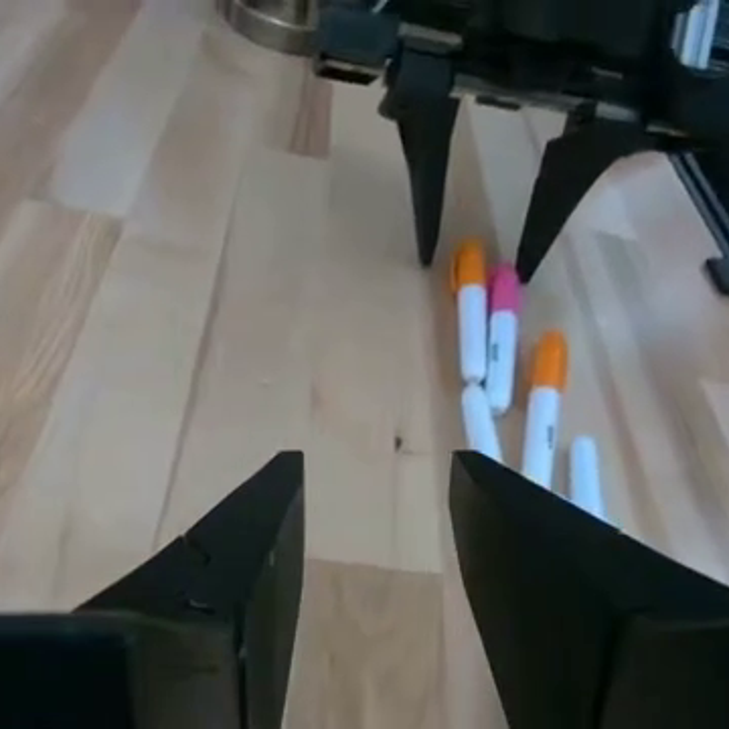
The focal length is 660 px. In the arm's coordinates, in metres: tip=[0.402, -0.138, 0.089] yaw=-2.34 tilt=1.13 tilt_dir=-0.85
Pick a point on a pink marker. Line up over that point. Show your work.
Pink marker: at (507, 290)
Going straight down, the gripper lands at: (303, 687)
Gap right in the picture ~ 0.085 m
Gap up in the picture ~ 0.167 m
Picture right, in the arm's axes = (cos(yaw), sin(yaw)) = (cos(-2.34), sin(-2.34)) = (-0.696, -0.718)
Picture up, in the arm's axes = (-sin(yaw), cos(yaw)) = (0.718, -0.696)
Move = gap right * picture right + gap up * picture up = 0.085 * (-0.696, -0.718) + 0.167 * (0.718, -0.696) = (0.061, -0.177) m
New position = tip + move = (0.402, -0.138) + (0.061, -0.177) = (0.463, -0.315) m
Length of the move = sqrt(0.061**2 + (-0.177)**2) = 0.187 m
Lined up to begin with (within 0.02 m)? 0.187 >= 0.02, so no
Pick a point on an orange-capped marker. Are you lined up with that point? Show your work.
Orange-capped marker: at (470, 254)
Going straight down, the gripper lands at: (303, 687)
Gap right in the picture ~ 0.071 m
Gap up in the picture ~ 0.191 m
Picture right, in the arm's axes = (cos(yaw), sin(yaw)) = (cos(-2.34), sin(-2.34)) = (-0.696, -0.718)
Picture up, in the arm's axes = (-sin(yaw), cos(yaw)) = (0.718, -0.696)
Move = gap right * picture right + gap up * picture up = 0.071 * (-0.696, -0.718) + 0.191 * (0.718, -0.696) = (0.088, -0.184) m
New position = tip + move = (0.402, -0.138) + (0.088, -0.184) = (0.490, -0.322) m
Length of the move = sqrt(0.088**2 + (-0.184)**2) = 0.204 m
Lined up (within 0.02 m)? 0.204 >= 0.02, so no
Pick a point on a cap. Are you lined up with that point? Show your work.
Cap: at (551, 347)
Going straight down, the gripper lands at: (303, 687)
Gap right in the picture ~ 0.100 m
Gap up in the picture ~ 0.137 m
Picture right, in the arm's axes = (cos(yaw), sin(yaw)) = (cos(-2.34), sin(-2.34)) = (-0.696, -0.718)
Picture up, in the arm's axes = (-sin(yaw), cos(yaw)) = (0.718, -0.696)
Move = gap right * picture right + gap up * picture up = 0.100 * (-0.696, -0.718) + 0.137 * (0.718, -0.696) = (0.029, -0.167) m
New position = tip + move = (0.402, -0.138) + (0.029, -0.167) = (0.431, -0.305) m
Length of the move = sqrt(0.029**2 + (-0.167)**2) = 0.169 m
Lined up (within 0.02 m)? 0.169 >= 0.02, so no
